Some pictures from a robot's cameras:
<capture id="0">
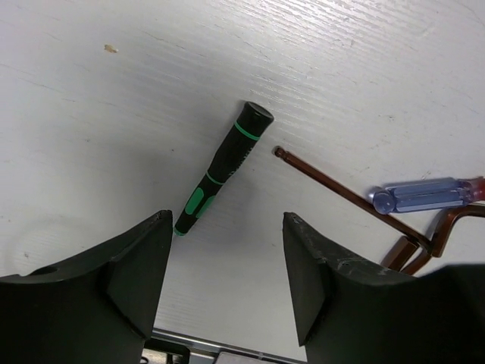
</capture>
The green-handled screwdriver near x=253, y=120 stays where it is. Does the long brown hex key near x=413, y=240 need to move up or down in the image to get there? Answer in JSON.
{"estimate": "up"}
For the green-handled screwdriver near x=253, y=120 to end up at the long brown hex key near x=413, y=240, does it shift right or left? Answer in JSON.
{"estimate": "right"}
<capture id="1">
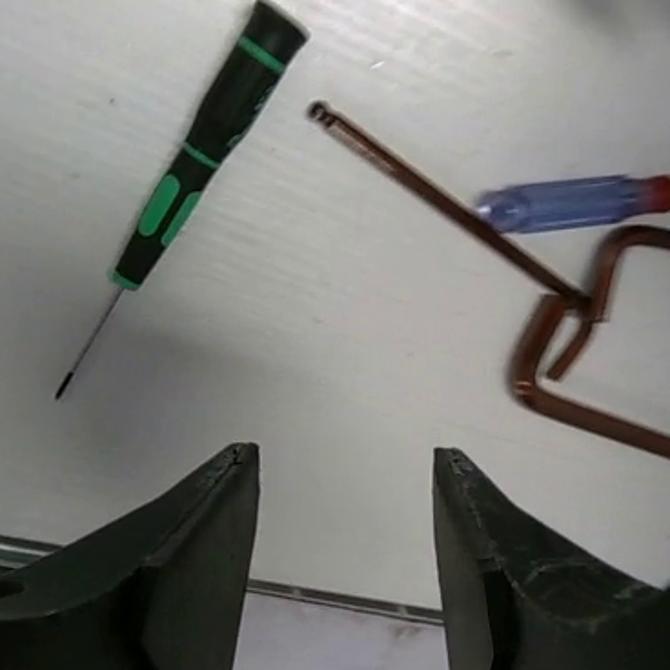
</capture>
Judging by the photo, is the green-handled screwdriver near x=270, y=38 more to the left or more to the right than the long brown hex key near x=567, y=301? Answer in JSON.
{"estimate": "left"}
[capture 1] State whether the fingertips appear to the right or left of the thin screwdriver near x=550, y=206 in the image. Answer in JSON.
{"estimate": "left"}
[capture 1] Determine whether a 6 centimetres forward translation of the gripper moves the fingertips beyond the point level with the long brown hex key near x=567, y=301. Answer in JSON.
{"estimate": false}
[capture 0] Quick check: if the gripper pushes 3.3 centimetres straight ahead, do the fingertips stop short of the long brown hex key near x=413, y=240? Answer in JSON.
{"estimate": false}
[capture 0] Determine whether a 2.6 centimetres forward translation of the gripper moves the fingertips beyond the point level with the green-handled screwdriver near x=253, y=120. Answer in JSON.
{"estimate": false}
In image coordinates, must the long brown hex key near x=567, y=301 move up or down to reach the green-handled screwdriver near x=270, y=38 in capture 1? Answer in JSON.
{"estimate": "up"}
